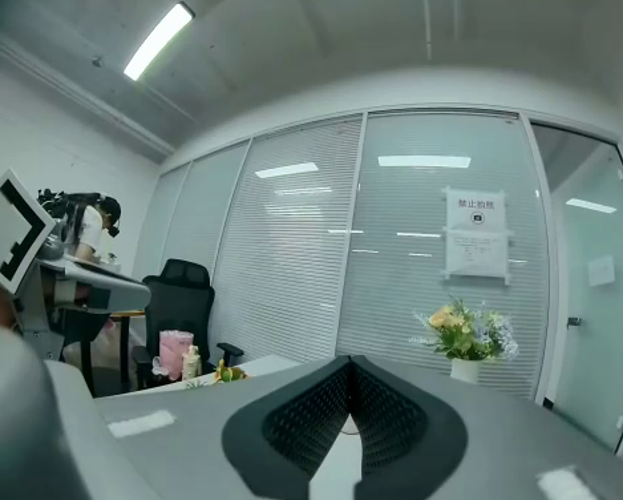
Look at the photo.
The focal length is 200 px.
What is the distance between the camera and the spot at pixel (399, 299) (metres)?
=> 0.90
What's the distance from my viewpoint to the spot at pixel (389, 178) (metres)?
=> 1.06
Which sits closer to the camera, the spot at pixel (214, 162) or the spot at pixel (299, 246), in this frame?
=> spot at pixel (299, 246)
